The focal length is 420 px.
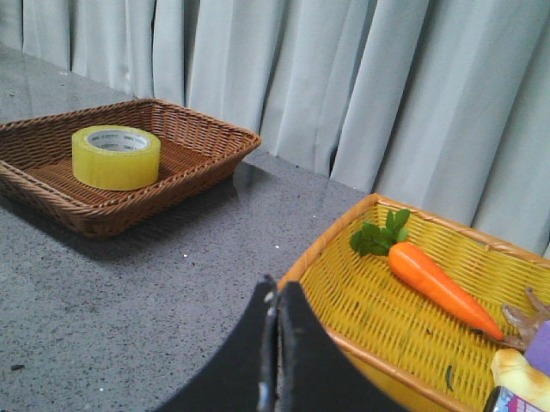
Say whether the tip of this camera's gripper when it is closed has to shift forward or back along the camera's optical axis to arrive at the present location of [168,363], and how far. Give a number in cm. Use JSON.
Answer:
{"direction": "forward", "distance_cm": 22.9}

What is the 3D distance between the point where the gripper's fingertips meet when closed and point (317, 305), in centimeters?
29.3

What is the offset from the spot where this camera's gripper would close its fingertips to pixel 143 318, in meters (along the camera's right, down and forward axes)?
(-0.123, 0.078, 0.265)

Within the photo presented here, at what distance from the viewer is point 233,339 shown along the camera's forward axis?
8.2 centimetres

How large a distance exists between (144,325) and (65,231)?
0.171 meters

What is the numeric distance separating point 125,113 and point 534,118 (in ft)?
1.979

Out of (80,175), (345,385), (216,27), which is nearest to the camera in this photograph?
(345,385)

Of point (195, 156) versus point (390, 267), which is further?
point (195, 156)

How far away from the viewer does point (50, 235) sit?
1.515 feet

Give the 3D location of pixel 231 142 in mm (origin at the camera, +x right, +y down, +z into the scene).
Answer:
(-75, -89, 677)

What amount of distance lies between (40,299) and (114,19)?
0.664 metres

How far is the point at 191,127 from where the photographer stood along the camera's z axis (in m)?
0.707

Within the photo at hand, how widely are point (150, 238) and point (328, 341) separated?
439mm

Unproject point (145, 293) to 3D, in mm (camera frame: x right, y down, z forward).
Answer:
(-129, 94, 410)

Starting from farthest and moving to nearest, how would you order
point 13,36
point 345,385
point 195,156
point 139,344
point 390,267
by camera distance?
1. point 13,36
2. point 195,156
3. point 390,267
4. point 139,344
5. point 345,385

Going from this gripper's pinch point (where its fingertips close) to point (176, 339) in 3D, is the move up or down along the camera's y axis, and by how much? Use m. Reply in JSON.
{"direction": "down", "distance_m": 0.093}

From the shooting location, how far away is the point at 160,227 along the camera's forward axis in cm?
51.2

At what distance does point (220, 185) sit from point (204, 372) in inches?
22.56

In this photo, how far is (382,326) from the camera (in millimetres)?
421

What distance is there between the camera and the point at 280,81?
0.745 m

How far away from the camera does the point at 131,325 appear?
1.228 feet

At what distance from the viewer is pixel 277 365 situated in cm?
9.0

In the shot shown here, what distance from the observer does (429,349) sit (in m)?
0.405

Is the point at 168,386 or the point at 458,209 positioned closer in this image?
the point at 168,386

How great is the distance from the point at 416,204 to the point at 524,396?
14.90 inches

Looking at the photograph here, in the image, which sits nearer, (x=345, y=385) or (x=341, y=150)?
(x=345, y=385)

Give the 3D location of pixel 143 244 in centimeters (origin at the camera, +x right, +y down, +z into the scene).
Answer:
(-15.2, 5.3, 47.9)
